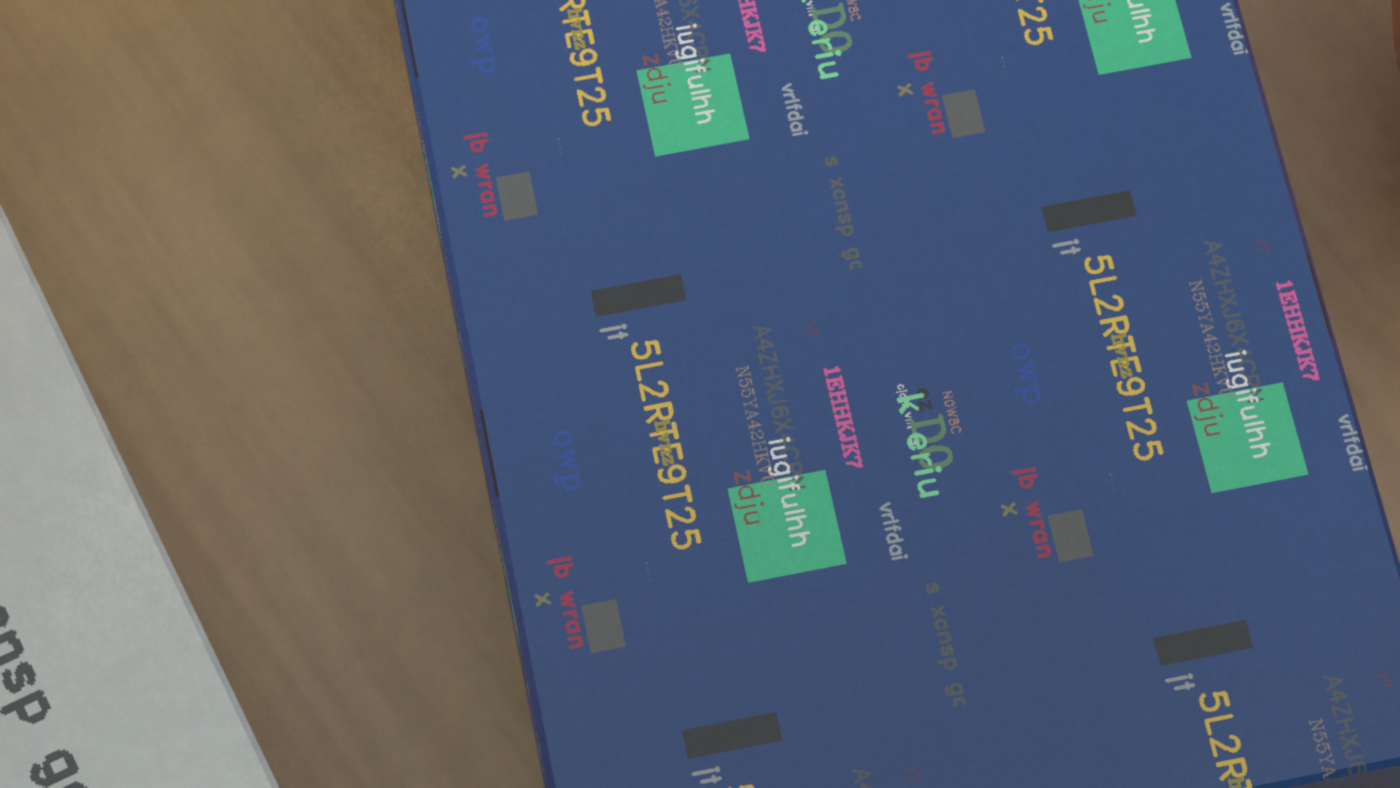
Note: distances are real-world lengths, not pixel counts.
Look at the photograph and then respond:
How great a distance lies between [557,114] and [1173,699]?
0.10 metres

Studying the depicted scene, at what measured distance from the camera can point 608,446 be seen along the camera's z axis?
0.42 m

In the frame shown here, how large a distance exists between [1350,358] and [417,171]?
5.36 inches

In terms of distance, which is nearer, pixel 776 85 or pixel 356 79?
pixel 776 85

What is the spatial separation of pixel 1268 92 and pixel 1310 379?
0.10 m

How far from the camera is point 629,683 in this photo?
41.3 centimetres

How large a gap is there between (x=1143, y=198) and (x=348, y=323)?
0.12 m

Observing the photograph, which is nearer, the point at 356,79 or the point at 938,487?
the point at 938,487

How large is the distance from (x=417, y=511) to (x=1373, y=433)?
0.441ft

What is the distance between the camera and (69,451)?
0.45 m

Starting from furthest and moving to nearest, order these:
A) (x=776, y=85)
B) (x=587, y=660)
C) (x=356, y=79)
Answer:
(x=356, y=79)
(x=776, y=85)
(x=587, y=660)

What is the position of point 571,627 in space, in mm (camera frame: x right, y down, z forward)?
(-15, 28, 416)

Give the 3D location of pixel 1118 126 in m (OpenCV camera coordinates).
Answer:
(0.052, -0.033, 0.439)

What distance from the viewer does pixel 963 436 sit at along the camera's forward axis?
1.392 ft

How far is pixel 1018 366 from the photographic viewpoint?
1.403ft

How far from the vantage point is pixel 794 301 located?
0.43 m

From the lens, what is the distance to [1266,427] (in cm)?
42.5

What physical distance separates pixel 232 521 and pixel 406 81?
0.234ft

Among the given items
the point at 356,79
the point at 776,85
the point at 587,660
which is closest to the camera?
the point at 587,660

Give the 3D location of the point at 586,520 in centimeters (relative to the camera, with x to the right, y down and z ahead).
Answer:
(-1.4, 1.5, 42.0)

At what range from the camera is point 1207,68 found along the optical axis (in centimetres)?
44.2

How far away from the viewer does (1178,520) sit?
420mm

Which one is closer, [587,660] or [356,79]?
[587,660]
